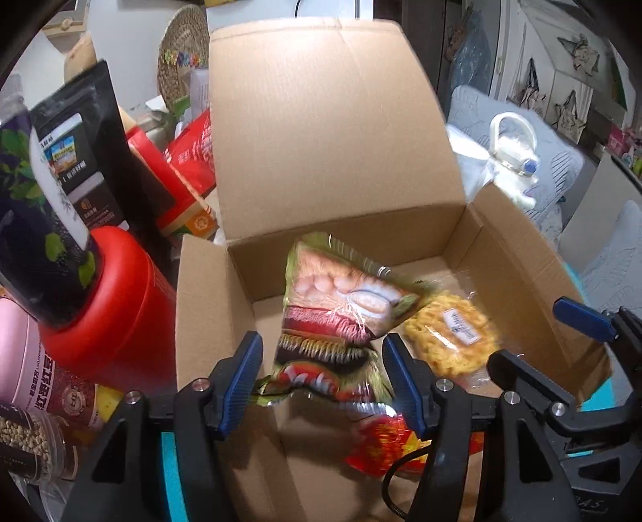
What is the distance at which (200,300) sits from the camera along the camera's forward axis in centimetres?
12.7

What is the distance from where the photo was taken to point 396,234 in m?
0.220

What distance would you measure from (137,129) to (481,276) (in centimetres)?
33.9

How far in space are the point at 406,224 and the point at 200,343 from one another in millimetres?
189

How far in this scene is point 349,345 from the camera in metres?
0.093

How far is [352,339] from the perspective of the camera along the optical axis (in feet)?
0.308

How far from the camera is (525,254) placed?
0.156 m

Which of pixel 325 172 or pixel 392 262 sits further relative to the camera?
pixel 392 262

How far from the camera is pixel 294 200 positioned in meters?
0.179

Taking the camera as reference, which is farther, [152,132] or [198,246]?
[152,132]

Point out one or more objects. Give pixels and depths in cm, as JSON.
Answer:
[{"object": "open cardboard box", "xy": [518, 257], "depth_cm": 16.3}]

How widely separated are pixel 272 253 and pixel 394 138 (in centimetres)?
14.6

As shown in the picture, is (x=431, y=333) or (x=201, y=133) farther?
(x=201, y=133)

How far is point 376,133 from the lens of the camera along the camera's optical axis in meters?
0.184

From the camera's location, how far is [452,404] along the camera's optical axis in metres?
0.062

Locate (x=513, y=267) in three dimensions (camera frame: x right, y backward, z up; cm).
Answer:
(17.3, -17.0, 0.3)

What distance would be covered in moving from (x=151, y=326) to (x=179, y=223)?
9.8 centimetres

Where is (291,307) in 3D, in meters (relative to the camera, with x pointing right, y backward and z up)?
(-0.012, -0.103, -0.015)
